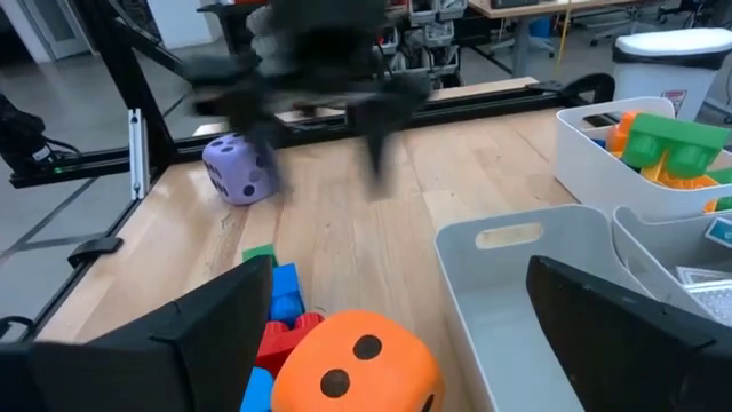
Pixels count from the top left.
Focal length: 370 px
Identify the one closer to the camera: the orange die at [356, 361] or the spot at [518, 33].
orange die at [356, 361]
